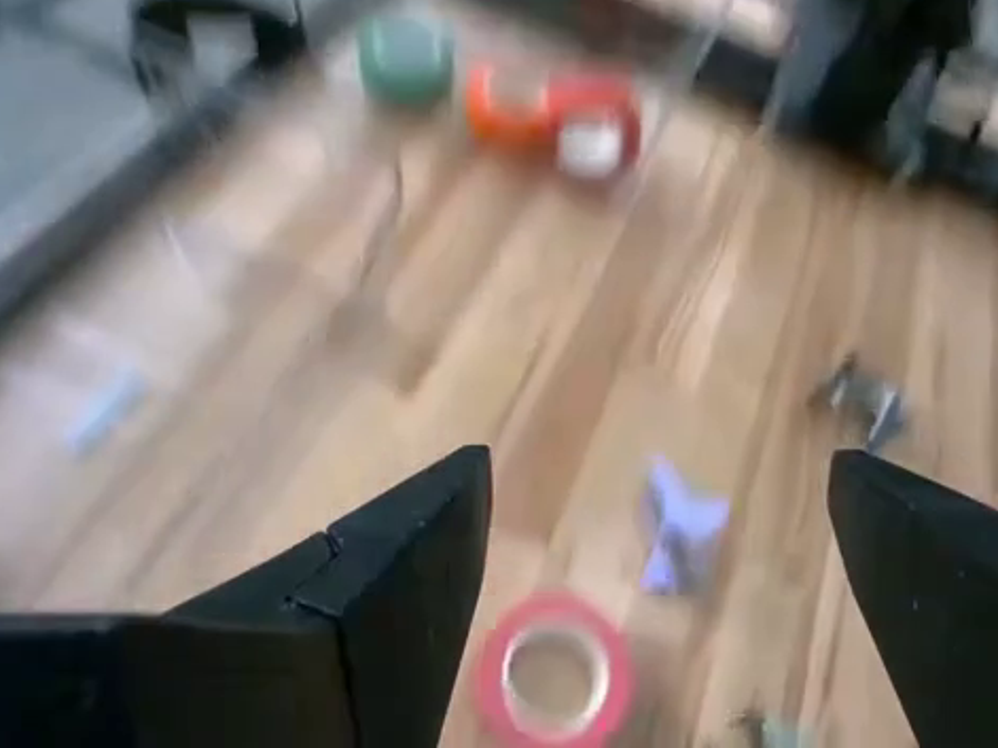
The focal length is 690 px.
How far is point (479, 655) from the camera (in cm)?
27.5
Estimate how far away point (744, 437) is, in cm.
38.3
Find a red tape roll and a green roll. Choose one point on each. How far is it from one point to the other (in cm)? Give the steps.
Red tape roll: at (551, 613), depth ≈ 28.7 cm
Green roll: at (407, 47), depth ≈ 46.3 cm
Offset in the image plane ≈ 34.0 cm
Depth offset = 46.3 - 28.7 = 17.6 cm
Straight-line distance = sqrt(offset in the image plane^2 + depth offset^2) = sqrt(34.0^2 + 17.6^2) = 38.3 cm
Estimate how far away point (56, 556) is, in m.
0.282
